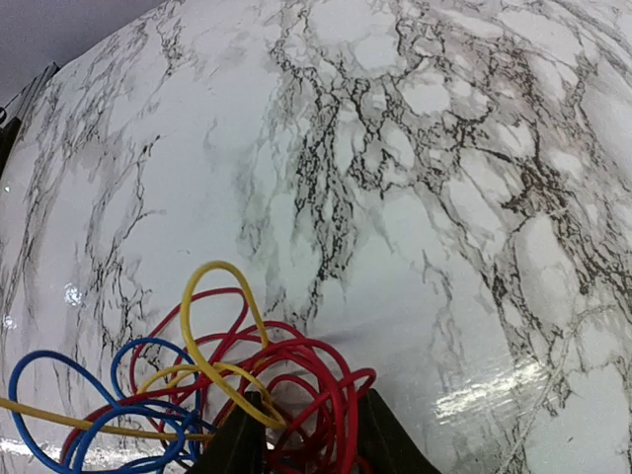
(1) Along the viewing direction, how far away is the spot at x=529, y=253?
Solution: 10.0 cm
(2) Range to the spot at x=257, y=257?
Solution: 12.9 cm
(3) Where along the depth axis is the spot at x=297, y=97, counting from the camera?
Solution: 16.0 cm
